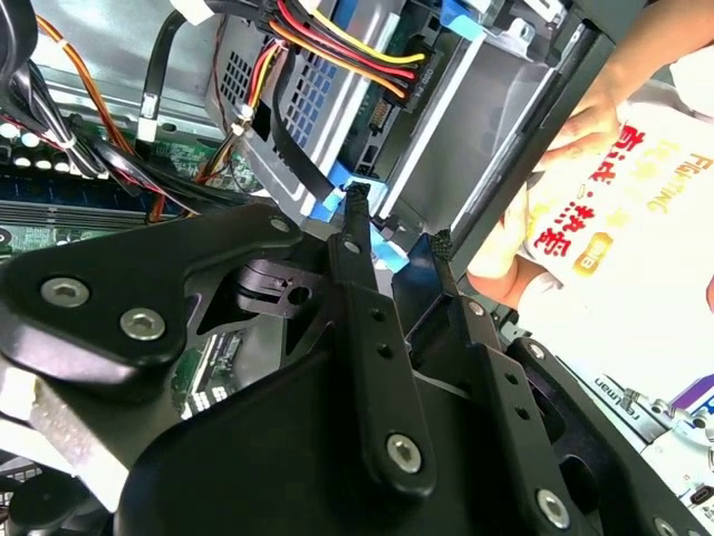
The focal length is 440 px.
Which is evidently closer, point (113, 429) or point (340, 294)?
point (113, 429)

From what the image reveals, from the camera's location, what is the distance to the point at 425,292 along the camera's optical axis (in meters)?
0.13

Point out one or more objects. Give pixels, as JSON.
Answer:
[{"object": "small blue wire connector", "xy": [385, 251]}]

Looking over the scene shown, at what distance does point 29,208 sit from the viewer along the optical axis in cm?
23.1

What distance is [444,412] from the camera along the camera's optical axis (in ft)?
0.28

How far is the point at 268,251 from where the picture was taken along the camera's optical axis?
0.335 feet

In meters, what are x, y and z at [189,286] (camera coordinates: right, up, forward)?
(-0.031, -0.004, 0.083)

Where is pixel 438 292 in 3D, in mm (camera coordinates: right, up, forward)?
(24, -8, 127)

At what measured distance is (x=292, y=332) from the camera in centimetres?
11.6

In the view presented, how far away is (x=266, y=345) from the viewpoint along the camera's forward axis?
1.333 feet

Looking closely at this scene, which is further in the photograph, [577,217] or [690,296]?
[577,217]

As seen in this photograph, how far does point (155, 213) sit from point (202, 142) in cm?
6.7

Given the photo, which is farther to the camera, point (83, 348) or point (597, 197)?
point (597, 197)

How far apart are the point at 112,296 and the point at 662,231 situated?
716 mm

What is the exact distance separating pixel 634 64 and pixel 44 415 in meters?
0.61

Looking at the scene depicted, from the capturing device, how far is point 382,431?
6.5 centimetres

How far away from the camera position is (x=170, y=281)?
0.08 m

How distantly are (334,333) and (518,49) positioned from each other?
0.558 ft
